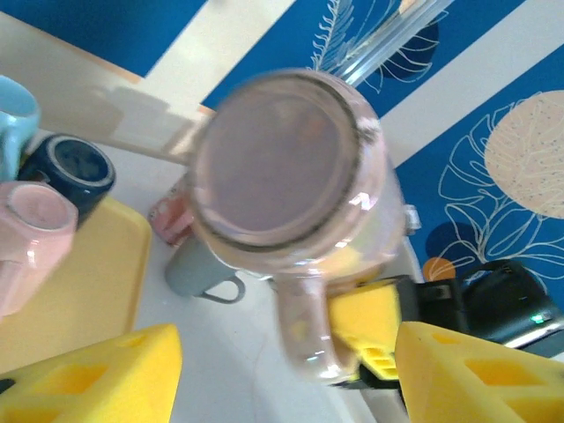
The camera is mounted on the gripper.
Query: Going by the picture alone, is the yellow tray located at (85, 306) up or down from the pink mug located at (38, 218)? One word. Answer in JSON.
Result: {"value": "down"}
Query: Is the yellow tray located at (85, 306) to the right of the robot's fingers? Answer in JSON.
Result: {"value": false}
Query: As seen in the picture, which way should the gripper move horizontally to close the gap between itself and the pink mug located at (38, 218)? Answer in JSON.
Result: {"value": "left"}
